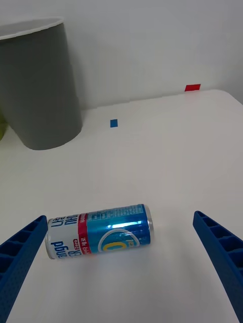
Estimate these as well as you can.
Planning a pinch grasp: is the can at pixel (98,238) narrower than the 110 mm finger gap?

yes

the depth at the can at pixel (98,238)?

240 mm

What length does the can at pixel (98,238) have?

134 mm

